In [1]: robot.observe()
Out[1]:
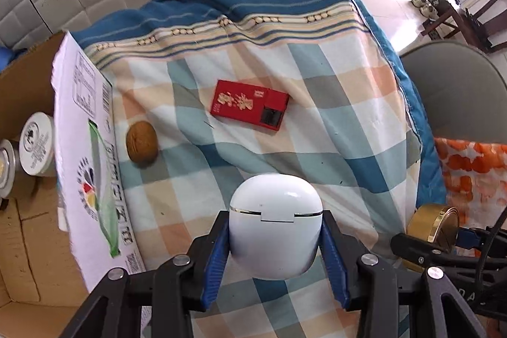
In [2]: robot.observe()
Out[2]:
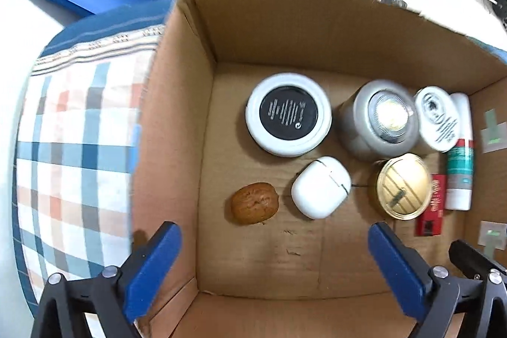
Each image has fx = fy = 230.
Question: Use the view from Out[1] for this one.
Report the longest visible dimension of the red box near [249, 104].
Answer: 71 mm

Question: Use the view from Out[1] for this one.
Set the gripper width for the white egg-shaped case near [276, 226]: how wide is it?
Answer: 42 mm

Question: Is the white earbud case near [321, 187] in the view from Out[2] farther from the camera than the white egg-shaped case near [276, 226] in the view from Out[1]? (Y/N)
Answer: Y

